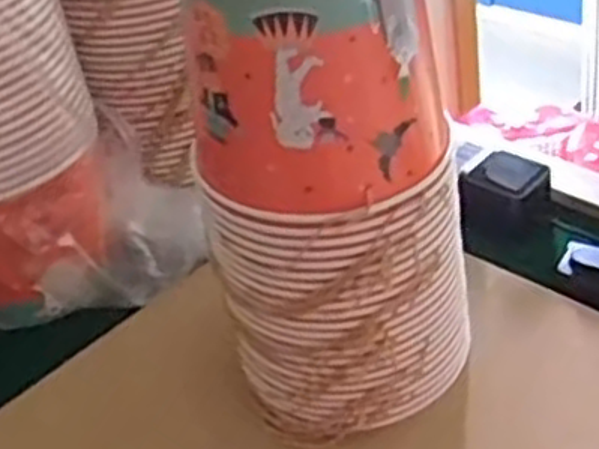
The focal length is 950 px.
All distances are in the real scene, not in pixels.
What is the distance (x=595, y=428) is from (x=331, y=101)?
0.274 metres

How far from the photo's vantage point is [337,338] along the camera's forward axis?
592 mm

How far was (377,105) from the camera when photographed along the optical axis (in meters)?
0.512

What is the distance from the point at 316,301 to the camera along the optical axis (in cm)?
57.8

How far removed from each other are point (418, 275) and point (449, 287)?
52 mm

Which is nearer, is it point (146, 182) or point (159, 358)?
point (159, 358)

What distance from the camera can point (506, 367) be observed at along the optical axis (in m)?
0.639

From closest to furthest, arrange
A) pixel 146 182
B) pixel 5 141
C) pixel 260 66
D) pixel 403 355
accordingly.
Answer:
pixel 260 66 < pixel 403 355 < pixel 5 141 < pixel 146 182

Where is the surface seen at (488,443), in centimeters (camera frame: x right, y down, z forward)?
(11.9, 13.9, 59.3)

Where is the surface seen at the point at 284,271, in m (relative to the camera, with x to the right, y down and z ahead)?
(-0.008, 0.028, 0.572)

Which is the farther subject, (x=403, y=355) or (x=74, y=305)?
(x=74, y=305)

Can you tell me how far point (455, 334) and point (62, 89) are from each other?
329 millimetres

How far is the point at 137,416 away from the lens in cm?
72.6

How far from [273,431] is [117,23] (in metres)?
0.348

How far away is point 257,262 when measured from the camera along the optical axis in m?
0.576

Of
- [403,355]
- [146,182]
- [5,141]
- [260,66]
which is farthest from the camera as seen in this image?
[146,182]

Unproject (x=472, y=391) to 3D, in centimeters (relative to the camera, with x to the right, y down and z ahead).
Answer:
(11.5, 11.1, 62.6)

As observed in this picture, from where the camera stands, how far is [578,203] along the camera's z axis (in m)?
0.793

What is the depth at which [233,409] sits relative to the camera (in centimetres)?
69.8

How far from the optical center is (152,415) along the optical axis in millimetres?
724

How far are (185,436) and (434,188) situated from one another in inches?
10.90

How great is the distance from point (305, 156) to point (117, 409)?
0.310 m
